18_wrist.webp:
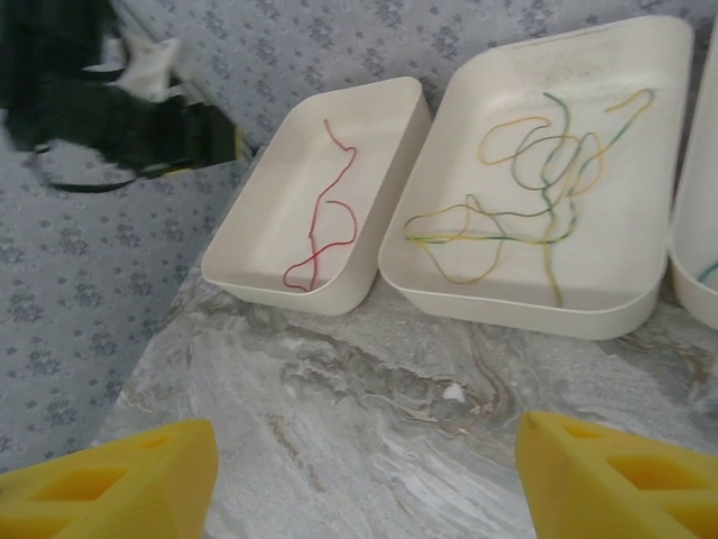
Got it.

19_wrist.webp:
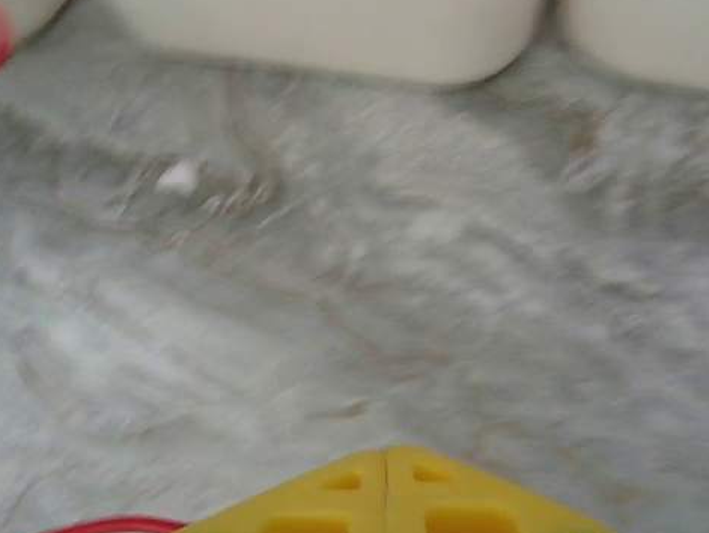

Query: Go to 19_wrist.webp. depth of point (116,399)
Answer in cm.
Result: The range from the camera to point (116,399) is 25 cm.
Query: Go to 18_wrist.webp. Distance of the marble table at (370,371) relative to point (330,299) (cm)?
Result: The distance of point (330,299) from the marble table at (370,371) is about 9 cm.
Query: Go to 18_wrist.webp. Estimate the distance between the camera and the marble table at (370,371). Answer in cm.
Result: In camera coordinates, the marble table at (370,371) has a depth of 49 cm.
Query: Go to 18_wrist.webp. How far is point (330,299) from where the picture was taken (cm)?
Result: Point (330,299) lies at roughly 50 cm from the camera.
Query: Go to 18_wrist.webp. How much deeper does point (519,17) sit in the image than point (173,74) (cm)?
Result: Point (519,17) sits deeper in the scene than point (173,74), by 12 cm.
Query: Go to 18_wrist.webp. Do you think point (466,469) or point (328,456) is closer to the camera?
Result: Of point (466,469) and point (328,456), the camera is closer to point (466,469).
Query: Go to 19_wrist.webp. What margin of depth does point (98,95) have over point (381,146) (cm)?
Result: Compared with point (381,146), point (98,95) is farther from the lens by 5 cm.
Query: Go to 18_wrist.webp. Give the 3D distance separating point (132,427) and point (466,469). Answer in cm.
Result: The straight-line distance between point (132,427) and point (466,469) is 48 cm.
